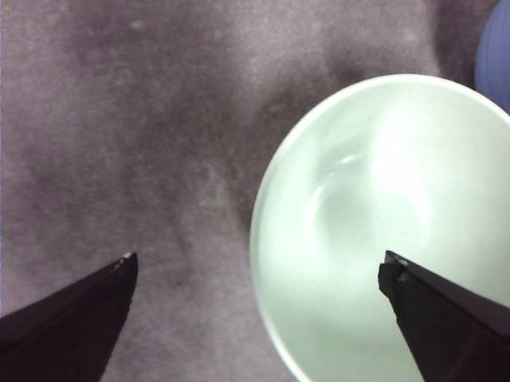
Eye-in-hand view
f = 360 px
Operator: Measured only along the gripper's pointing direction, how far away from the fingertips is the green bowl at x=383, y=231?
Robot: Around 6.4 centimeters.
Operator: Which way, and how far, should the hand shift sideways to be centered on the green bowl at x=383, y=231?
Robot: Right: 6.7 centimeters.
